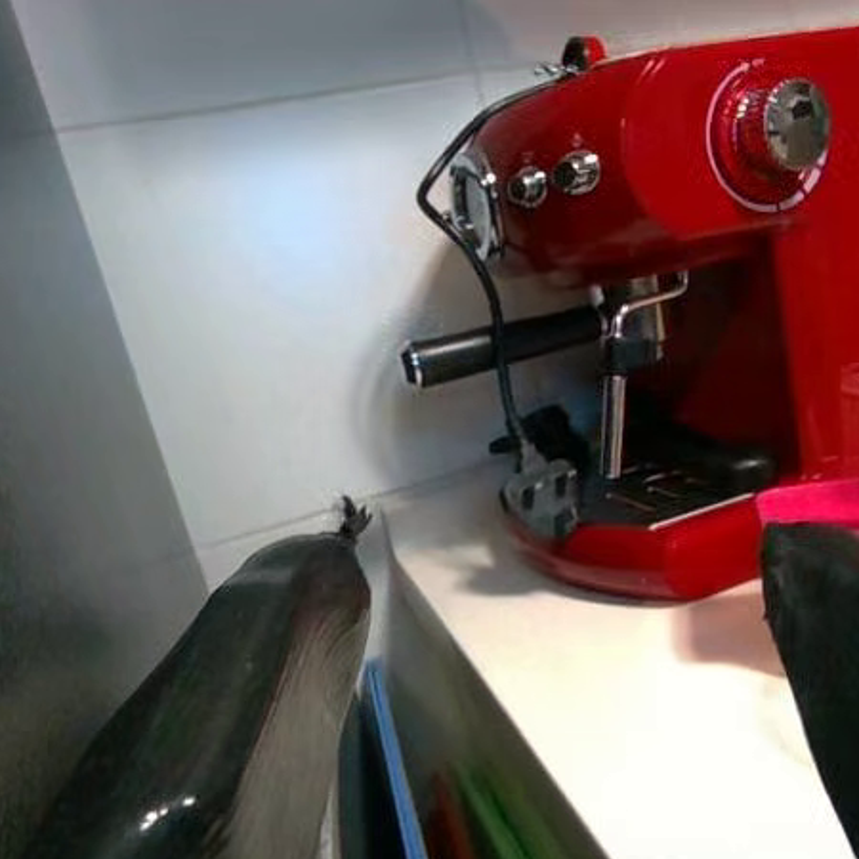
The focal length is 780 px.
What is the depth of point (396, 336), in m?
0.599
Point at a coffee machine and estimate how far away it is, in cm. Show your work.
Position in the image: (730, 195)
Endpoints: (665, 49), (679, 599)
Size in the image = √((679 − 665)² + (599 − 49)²) = 550 px
Real size ≈ 28.1 cm
Depth = focal length × real size ÷ size in the image = 780 × 28.1 ÷ 550 = 39.9 cm
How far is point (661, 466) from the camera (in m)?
0.542
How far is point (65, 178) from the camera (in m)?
0.497
